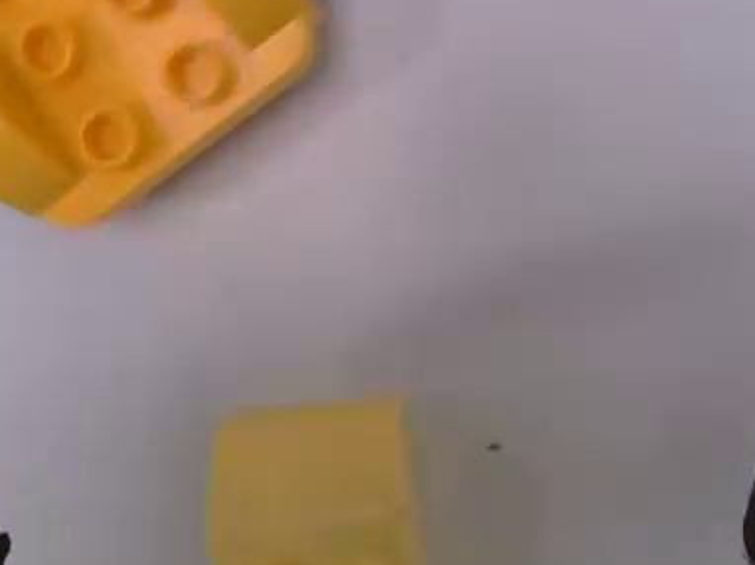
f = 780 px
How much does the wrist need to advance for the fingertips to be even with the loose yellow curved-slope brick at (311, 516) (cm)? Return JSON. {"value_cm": 1.4}
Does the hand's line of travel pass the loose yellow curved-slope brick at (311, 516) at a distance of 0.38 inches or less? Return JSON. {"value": false}
